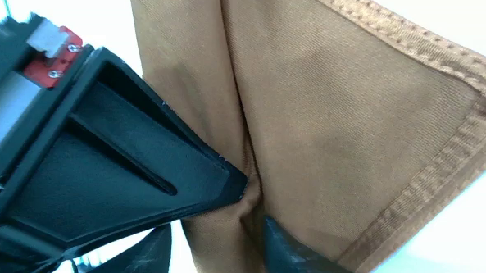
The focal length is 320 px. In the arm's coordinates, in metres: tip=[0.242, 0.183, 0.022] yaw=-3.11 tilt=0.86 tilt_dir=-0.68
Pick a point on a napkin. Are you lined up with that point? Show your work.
Napkin: pixel (346, 139)
Going straight down, the gripper lands at: (218, 225)
Offset right in the picture ≈ 0.047 m
Offset up in the picture ≈ 0.044 m
Picture right, in the arm's axes = (cos(yaw), sin(yaw)) = (cos(-3.11), sin(-3.11)) = (-1.000, -0.032)
Picture up, in the arm's axes = (-sin(yaw), cos(yaw)) = (0.032, -1.000)
Move = offset right * picture right + offset up * picture up = 0.047 * (-1.000, -0.032) + 0.044 * (0.032, -1.000) = (-0.046, -0.046) m
Goal = tip + move = (0.242, 0.183) + (-0.046, -0.046) = (0.196, 0.137) m
Distance to move = sqrt((-0.046)^2 + (-0.046)^2) = 0.065 m
Lined up (within 0.02 m)? 0.065 >= 0.02, so no
